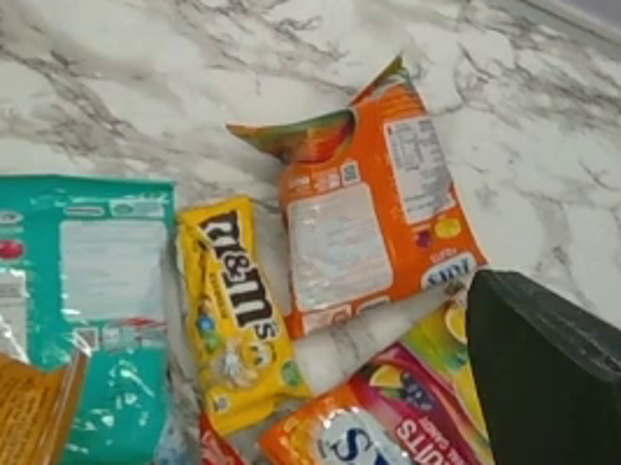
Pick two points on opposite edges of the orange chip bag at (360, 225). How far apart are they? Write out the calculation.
Physical size ≈ 11.2 cm
Edge pixels: (320, 118), (389, 300)
Size in pixels = √((389 - 320)² + (300 - 118)²) = 195 px
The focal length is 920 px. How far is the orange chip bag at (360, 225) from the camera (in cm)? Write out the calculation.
Distance = focal length · physical size / size in pixels = 920 · 11.2 / 195 = 52.8 cm
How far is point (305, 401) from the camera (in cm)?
50.3
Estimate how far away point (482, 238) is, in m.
0.582
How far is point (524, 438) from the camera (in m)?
0.122
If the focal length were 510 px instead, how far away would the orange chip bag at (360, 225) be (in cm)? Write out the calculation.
Distance = focal length · physical size / size in pixels = 510 · 11.2 / 195 = 29.3 cm
